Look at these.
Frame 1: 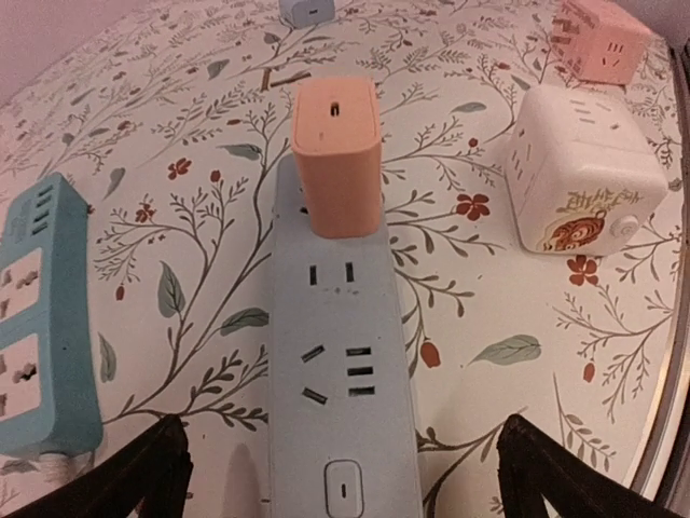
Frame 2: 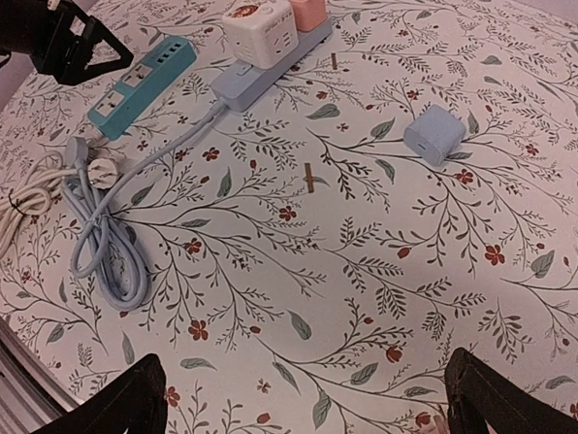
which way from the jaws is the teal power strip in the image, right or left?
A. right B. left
B. left
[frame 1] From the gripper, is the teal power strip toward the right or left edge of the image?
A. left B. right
A. left
